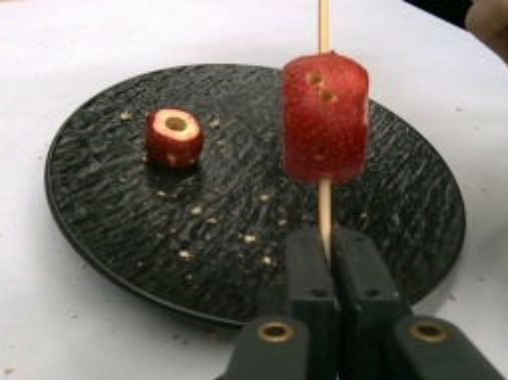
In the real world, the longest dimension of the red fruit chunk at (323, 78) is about 3 cm.
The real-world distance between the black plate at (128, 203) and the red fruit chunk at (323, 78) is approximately 13 cm.
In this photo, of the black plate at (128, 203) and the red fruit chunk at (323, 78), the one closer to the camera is the red fruit chunk.
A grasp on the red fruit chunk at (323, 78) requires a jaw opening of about 2 cm.
